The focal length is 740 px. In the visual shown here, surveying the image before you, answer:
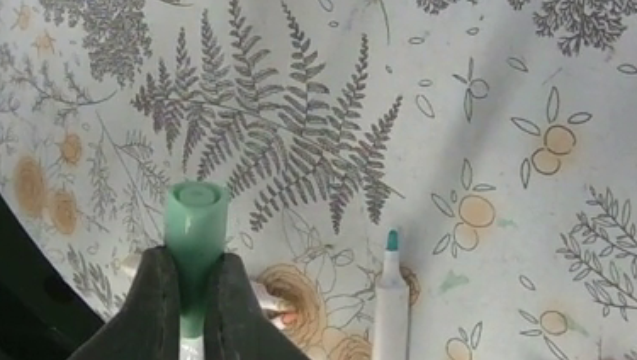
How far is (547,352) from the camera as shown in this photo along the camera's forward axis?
0.252 meters

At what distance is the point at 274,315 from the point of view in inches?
12.51

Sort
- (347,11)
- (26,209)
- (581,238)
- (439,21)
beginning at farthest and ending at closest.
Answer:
(26,209) → (347,11) → (439,21) → (581,238)

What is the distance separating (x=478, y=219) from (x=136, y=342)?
0.188 metres

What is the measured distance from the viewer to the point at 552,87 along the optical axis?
24.4 centimetres

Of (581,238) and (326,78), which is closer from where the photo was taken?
(581,238)

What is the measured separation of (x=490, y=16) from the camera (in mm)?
254

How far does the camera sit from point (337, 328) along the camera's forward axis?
0.304 meters

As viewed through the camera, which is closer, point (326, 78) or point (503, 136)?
point (503, 136)

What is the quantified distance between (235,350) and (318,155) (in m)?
0.214

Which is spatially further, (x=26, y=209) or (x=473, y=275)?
(x=26, y=209)

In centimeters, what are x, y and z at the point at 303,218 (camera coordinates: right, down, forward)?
(-0.7, 1.6, 31.0)

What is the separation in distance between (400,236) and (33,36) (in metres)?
0.272

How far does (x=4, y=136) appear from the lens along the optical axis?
45.9 cm

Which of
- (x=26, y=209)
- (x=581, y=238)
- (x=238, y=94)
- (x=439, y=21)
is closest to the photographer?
(x=581, y=238)

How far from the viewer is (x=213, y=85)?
0.336 meters

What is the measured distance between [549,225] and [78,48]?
0.885ft

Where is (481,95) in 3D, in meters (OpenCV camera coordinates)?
(0.053, -0.028, 0.258)

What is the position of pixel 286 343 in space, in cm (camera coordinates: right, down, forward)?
(-0.4, 2.1, 9.6)

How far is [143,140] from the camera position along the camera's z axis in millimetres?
370

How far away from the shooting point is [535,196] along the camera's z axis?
0.250 m

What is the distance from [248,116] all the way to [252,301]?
21.9 cm

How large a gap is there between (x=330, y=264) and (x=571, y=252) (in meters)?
0.094
